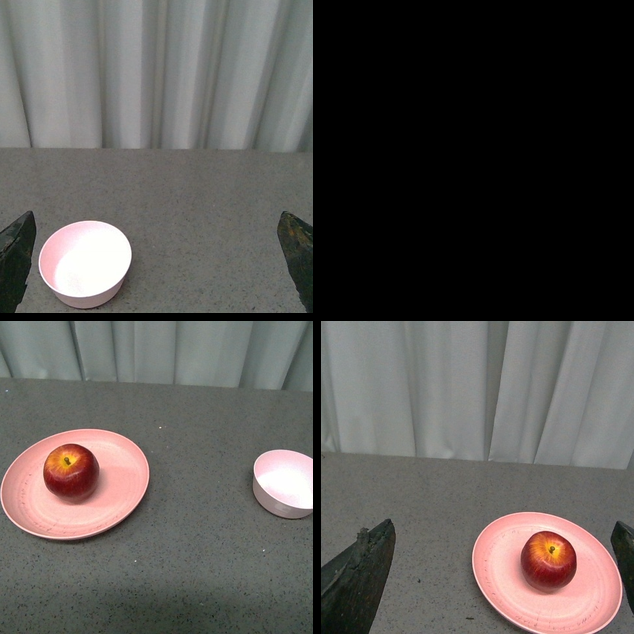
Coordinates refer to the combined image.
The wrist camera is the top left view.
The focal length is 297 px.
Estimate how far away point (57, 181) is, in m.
0.61
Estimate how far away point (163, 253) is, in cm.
45.3
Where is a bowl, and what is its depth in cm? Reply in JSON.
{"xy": [85, 263], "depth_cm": 43.8}
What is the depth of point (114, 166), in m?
0.66
